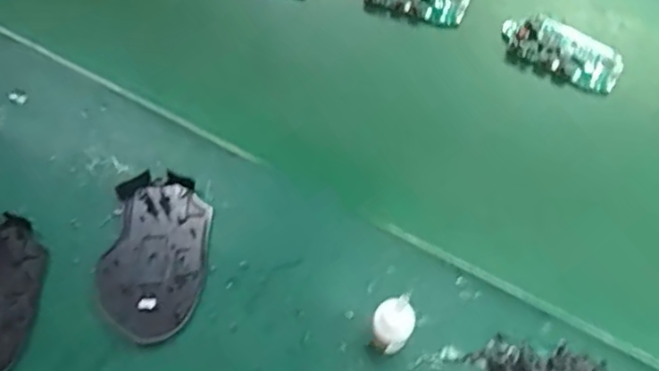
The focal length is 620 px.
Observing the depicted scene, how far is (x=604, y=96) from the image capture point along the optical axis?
509 millimetres

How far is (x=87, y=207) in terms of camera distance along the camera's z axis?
0.455 meters

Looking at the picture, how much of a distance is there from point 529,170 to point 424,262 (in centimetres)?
11.6

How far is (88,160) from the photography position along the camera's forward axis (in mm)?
476

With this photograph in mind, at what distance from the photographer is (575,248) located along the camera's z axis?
0.464 meters

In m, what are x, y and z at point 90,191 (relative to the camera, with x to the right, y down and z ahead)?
(-0.181, 0.004, 0.465)

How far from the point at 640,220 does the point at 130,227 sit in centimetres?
37.6

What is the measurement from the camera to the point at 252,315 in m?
0.430

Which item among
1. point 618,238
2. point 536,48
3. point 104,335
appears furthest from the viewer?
point 536,48

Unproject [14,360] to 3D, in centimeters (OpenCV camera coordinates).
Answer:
(-20.7, 11.4, 41.2)

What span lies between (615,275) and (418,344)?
15.7 cm

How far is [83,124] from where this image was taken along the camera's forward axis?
1.605ft

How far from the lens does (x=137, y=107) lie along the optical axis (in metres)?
0.489

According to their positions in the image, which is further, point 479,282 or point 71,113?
point 71,113

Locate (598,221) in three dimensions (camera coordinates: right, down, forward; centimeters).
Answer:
(20.0, 2.6, 47.0)

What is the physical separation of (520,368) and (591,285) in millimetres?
93

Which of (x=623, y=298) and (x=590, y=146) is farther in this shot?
(x=590, y=146)

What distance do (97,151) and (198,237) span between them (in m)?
0.112

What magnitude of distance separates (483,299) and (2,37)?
1.477ft

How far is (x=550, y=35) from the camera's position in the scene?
516 millimetres

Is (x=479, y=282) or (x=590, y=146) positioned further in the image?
(x=590, y=146)

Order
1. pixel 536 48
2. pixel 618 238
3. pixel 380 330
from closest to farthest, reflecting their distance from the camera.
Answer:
pixel 380 330, pixel 618 238, pixel 536 48

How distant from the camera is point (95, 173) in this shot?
473mm
